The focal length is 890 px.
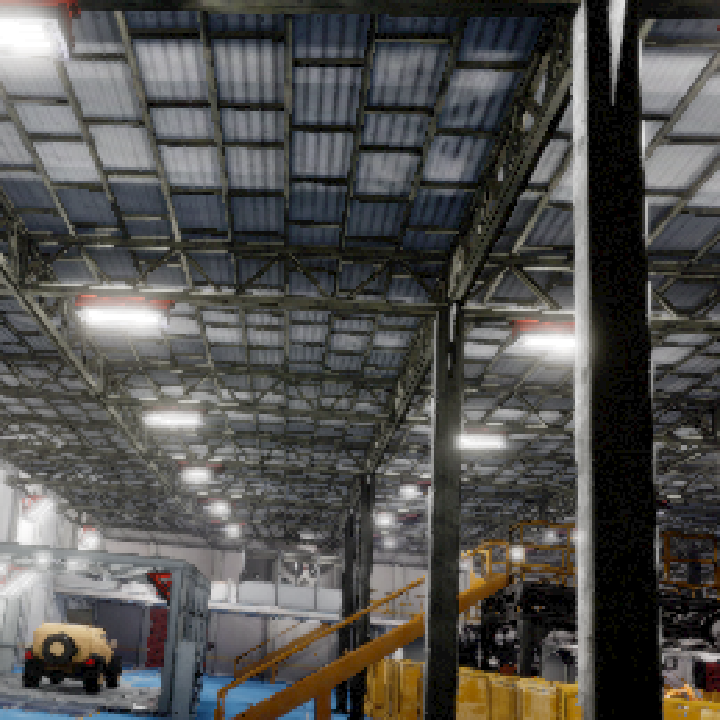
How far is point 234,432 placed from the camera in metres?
30.0

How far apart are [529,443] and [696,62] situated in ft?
62.2

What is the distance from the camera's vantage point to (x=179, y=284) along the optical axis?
17677 mm

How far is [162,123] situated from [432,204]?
4.44m

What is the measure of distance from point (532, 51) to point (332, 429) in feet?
62.8

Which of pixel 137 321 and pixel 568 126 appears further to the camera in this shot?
pixel 137 321

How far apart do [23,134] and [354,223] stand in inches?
216

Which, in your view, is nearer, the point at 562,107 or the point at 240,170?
the point at 562,107

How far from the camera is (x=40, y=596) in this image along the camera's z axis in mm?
43460

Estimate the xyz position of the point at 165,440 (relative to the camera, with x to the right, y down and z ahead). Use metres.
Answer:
(-6.81, 2.80, 29.79)

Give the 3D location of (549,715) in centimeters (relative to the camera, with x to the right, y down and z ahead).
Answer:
(233, 464, 1203)

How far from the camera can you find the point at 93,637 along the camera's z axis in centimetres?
2726

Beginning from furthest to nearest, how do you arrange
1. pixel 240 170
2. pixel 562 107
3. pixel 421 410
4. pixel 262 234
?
pixel 421 410 → pixel 262 234 → pixel 240 170 → pixel 562 107

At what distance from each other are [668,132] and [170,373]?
48.7 ft

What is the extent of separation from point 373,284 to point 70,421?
644 inches

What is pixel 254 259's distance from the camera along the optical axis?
1645cm

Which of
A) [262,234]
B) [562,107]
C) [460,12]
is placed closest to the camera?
[460,12]

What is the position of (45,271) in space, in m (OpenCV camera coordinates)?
(-6.21, -1.74, 16.71)

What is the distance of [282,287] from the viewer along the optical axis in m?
17.6

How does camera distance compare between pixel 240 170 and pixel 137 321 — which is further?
pixel 137 321

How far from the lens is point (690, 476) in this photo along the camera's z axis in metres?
32.6

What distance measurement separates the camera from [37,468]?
39.5 metres

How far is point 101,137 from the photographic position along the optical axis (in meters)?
12.5
